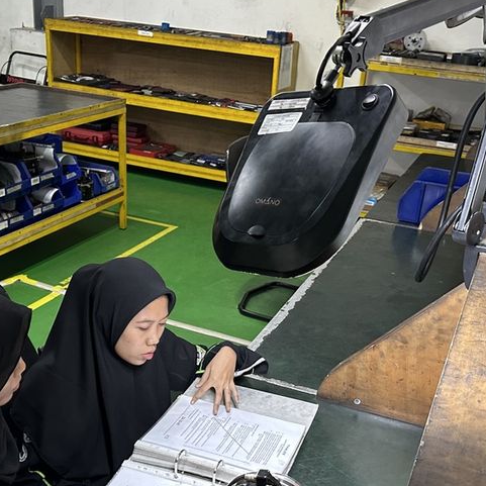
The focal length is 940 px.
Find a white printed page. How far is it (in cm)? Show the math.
Pixel: (228, 435)
Opposite edges: (156, 422), (299, 446)
Span in pixels = √((299 - 156)² + (446 - 422)²) = 145 px
Actual span ≈ 26.0 cm
Distance from the camera = focal length × actual span / span in pixels = 940 × 26.0 / 145 = 168.6 cm
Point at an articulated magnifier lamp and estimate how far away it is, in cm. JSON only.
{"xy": [362, 131], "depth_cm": 111.3}
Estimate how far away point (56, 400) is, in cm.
179.5
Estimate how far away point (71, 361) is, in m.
1.822
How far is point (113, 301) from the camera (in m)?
1.795
